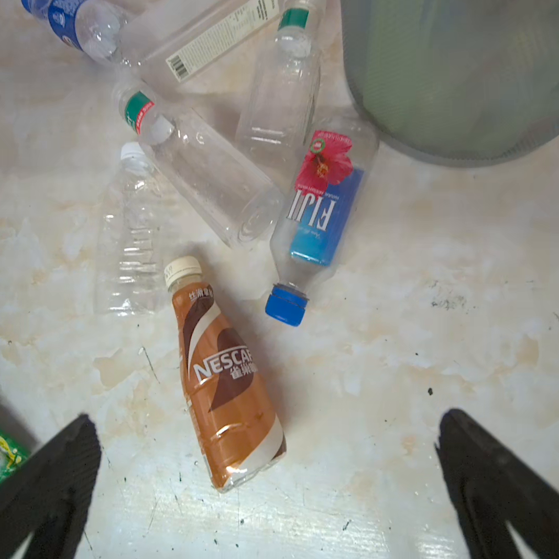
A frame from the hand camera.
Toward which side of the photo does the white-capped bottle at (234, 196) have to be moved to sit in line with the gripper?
right
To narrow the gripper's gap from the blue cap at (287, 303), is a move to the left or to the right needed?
right
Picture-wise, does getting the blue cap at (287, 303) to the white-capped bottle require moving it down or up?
up
